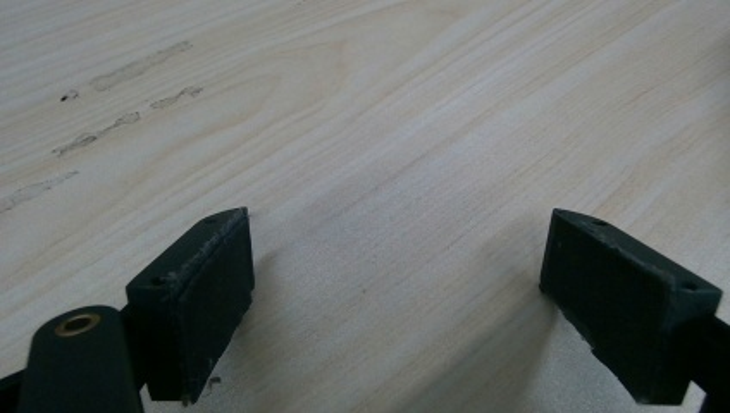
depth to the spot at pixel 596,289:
7.5 centimetres
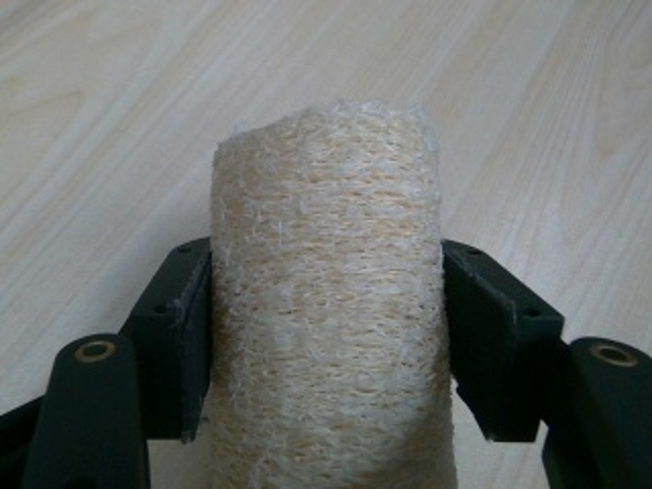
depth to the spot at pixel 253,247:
7.0 centimetres
